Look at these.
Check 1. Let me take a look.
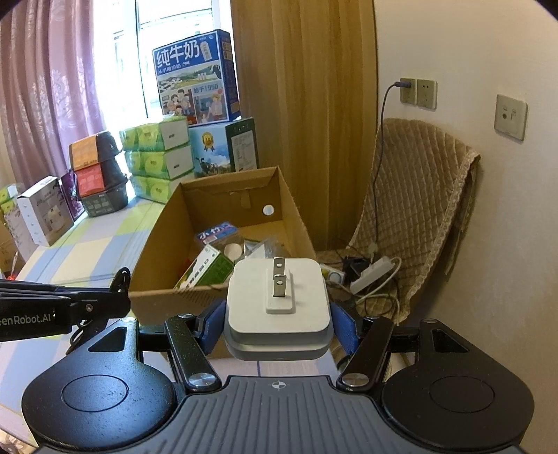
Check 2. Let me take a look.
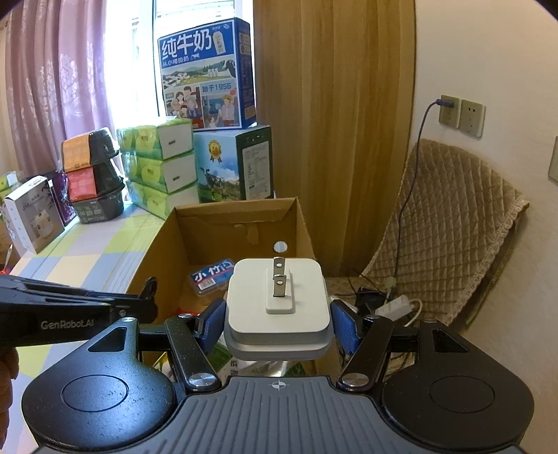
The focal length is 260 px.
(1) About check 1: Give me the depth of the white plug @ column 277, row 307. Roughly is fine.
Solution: 12 centimetres.
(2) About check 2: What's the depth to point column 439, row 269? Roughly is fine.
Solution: 58 centimetres.
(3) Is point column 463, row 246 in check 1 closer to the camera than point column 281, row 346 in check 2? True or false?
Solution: False.
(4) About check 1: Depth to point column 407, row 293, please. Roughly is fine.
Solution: 71 centimetres.
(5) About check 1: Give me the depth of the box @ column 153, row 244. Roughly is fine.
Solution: 35 centimetres.
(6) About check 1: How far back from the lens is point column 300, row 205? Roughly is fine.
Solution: 101 centimetres.
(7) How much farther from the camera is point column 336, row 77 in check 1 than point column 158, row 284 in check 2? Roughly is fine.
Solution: 42 centimetres.
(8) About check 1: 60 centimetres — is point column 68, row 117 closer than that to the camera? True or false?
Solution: False.
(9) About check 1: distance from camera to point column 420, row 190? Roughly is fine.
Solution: 64 centimetres.
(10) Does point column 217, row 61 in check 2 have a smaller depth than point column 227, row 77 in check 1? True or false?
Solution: True.
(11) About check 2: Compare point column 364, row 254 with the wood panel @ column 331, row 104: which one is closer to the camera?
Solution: The wood panel @ column 331, row 104.
